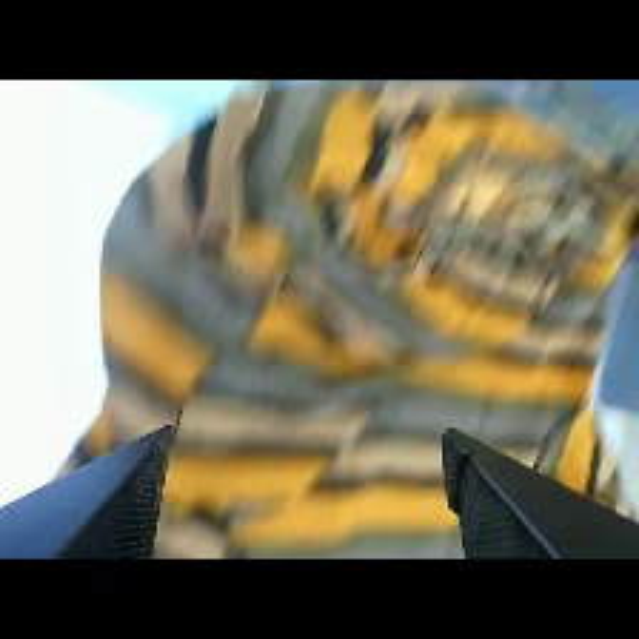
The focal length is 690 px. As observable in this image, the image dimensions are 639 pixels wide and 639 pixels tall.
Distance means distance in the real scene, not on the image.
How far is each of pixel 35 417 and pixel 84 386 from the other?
2.9 cm

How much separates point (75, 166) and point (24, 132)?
0.095 ft

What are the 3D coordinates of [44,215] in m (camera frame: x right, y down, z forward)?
(-0.125, -0.057, 0.336)

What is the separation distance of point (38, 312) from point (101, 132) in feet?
0.316

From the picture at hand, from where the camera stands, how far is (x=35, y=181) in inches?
13.11

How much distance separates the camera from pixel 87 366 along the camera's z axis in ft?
1.198

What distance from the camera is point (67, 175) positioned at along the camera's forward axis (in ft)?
1.120

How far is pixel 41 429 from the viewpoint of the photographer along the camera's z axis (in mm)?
356

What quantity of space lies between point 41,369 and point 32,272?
50mm

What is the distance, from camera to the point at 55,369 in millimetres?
356

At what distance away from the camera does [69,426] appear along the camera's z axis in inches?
14.34

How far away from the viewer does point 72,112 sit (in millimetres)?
332

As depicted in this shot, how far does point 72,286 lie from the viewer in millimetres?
353

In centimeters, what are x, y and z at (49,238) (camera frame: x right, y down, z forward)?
(-12.4, -4.7, 34.1)

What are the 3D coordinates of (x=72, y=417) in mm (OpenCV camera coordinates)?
(-120, 46, 364)

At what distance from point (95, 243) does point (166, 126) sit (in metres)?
0.072

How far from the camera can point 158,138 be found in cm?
35.9
